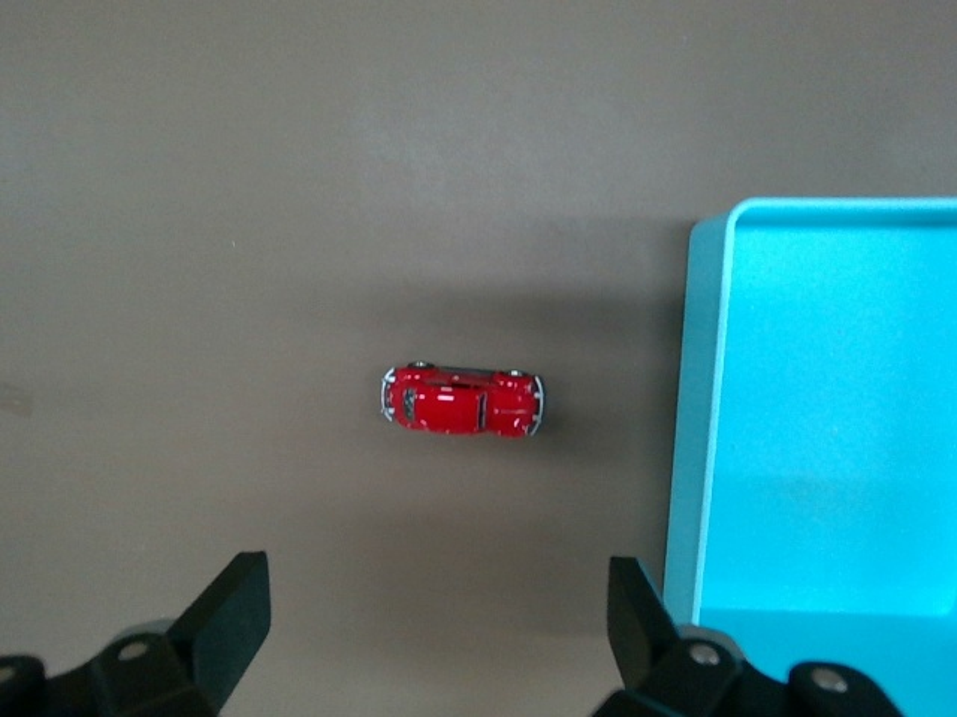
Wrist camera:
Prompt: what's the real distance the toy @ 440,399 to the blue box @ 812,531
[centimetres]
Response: Around 30.1 cm.

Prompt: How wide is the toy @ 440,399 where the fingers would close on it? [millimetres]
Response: It's about 47 mm across.

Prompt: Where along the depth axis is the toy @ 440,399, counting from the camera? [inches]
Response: The camera is 15.5 in from the toy @ 440,399.

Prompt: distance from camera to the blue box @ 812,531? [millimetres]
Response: 436 mm.

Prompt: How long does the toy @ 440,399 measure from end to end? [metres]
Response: 0.116 m, roughly.

